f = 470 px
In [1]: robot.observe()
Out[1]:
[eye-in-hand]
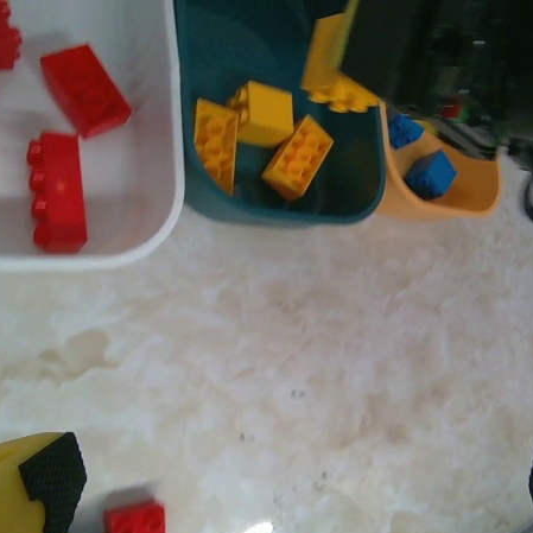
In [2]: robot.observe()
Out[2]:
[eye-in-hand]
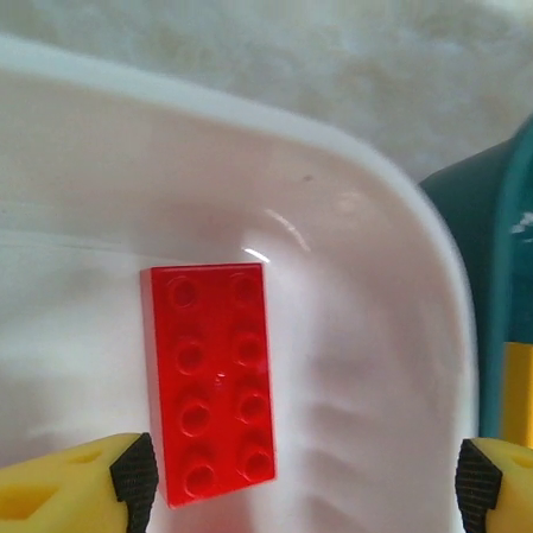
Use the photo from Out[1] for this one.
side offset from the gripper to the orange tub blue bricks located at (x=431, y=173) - 12 cm right
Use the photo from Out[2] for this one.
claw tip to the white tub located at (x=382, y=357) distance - 4 cm
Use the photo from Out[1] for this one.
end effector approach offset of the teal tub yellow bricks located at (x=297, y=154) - 31 cm
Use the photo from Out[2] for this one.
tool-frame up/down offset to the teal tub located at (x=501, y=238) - 3 cm up
